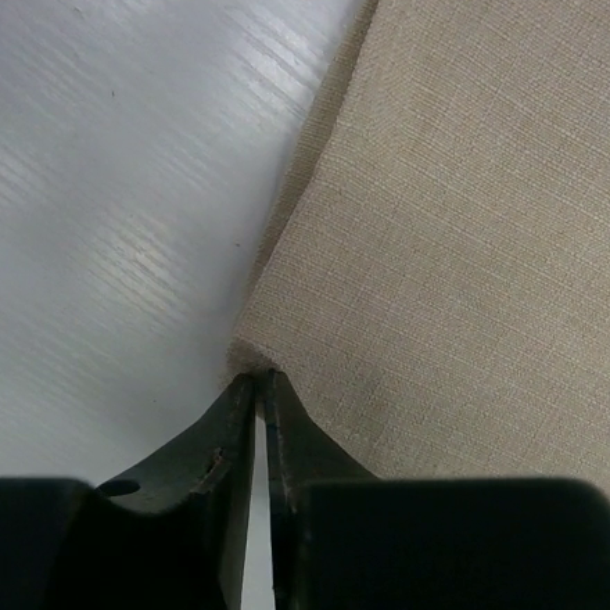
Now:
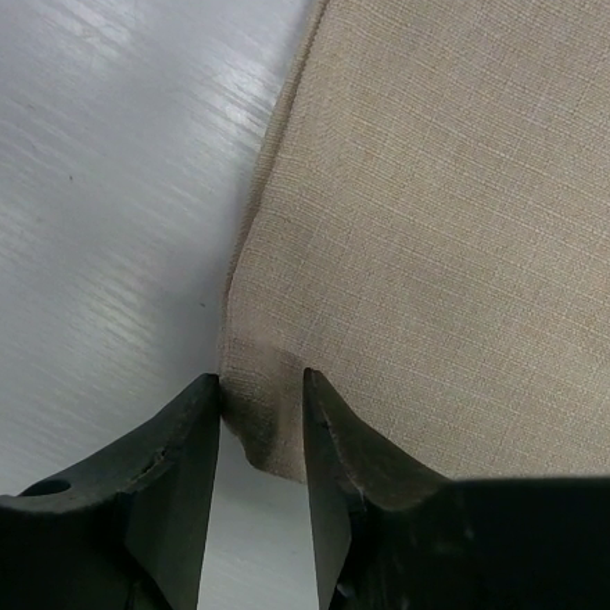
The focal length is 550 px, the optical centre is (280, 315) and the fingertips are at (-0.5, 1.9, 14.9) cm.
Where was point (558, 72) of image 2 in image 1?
out of view
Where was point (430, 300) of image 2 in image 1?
[477, 283]
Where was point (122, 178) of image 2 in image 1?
[167, 98]
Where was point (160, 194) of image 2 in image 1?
[205, 120]
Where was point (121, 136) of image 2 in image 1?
[170, 52]
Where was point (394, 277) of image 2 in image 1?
[441, 257]
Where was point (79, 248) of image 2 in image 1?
[114, 170]
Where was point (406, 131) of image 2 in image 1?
[469, 101]
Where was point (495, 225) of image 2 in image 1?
[552, 209]
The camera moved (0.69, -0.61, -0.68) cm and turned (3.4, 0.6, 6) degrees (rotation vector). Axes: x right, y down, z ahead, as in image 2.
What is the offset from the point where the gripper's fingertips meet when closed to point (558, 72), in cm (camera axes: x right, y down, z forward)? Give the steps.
In image 1: out of view, so can't triangulate
Depth by eye ≈ 14.4 cm
Right of the camera ≈ 7.4 cm
Down from the camera ≈ -6.5 cm
From the fingertips = (right, down, depth) - fingertips = (7.4, -6.5, 14.4) - (-0.5, 1.9, 14.9) = (7.9, -8.4, -0.5) cm
Between the fingers? no
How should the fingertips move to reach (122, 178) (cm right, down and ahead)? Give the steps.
In image 1: (167, 98)
Lens distortion: small
Without the rotation = (167, 98) rotated by (-3.4, -0.6, -6) degrees = (143, 147)
Parallax in y = 147 - 178 = -31 px
Pixels from centre = 147 - 315 = -168 px
Depth = (focal length · move down - pixels from centre · move ahead) / parallax = (550 · (-0.61) - (-168) · (-0.68)) / (-31) = (-335.5 - 114.24) / (-31) = -449.74 / (-31) = 14.5 cm
Right of the camera = (x - centre x) · depth / focal length = (122 - 280) · 14.5 / 550 = -4.2 cm
Down from the camera = (y - centre y) · depth / focal length = (178 - 315) · 14.5 / 550 = -3.6 cm
From the fingertips = (right, down, depth) - fingertips = (-4.2, -3.6, 14.5) - (-0.5, 1.9, 14.9) = (-3.7, -5.5, -0.4) cm
Between the fingers? no
